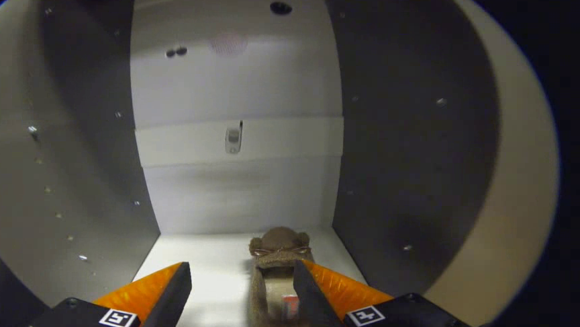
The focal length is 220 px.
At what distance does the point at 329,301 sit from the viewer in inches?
3.55

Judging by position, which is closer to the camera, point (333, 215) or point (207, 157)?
point (207, 157)

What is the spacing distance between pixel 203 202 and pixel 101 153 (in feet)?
0.680

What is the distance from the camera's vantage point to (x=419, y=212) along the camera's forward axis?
191 millimetres

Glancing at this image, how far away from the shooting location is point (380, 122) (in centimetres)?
25.8

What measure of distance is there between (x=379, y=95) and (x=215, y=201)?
0.324 m

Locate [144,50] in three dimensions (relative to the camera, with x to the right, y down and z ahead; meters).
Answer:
(-0.226, -0.228, 0.263)

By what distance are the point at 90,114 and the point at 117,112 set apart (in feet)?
0.225

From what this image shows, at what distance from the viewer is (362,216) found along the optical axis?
12.23 inches

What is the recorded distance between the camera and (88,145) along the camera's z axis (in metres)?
0.174

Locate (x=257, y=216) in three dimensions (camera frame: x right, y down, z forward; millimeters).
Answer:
(-58, 113, 391)

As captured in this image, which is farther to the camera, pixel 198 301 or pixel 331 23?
pixel 331 23

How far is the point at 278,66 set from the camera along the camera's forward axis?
32.1 cm

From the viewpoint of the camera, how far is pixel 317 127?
0.360 m

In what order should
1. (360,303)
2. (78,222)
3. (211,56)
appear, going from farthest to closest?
(211,56) > (78,222) > (360,303)

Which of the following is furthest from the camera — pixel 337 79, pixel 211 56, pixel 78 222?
pixel 337 79

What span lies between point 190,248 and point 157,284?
0.279m

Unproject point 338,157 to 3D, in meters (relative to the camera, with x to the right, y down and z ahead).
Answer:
(0.086, -0.013, 0.381)

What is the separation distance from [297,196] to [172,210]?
23.6 cm

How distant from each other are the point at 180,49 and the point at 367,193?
0.382 m

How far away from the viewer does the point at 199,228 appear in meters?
0.378

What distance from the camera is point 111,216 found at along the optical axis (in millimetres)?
211

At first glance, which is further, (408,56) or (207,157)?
(207,157)
